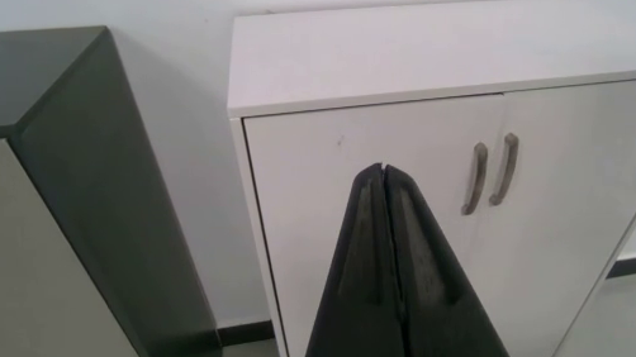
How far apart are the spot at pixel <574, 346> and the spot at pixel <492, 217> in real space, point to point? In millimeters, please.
approx. 719mm

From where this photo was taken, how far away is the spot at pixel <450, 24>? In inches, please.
approx. 20.1in

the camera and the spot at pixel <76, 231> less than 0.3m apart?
no

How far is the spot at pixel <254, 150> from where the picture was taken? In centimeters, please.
approx. 36.2cm

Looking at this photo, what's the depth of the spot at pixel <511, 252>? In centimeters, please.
approx. 51.7cm

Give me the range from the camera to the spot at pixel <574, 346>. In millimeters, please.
approx. 939mm

